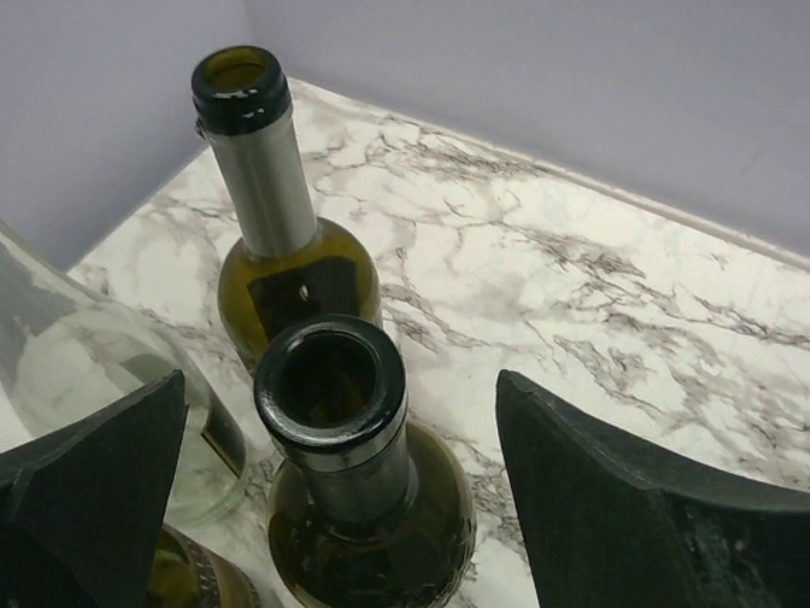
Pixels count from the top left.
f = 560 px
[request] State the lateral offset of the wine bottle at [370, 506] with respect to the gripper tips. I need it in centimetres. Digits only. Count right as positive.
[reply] +0.8
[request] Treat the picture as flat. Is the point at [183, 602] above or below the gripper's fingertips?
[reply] below
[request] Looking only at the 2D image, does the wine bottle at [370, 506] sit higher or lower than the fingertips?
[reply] lower
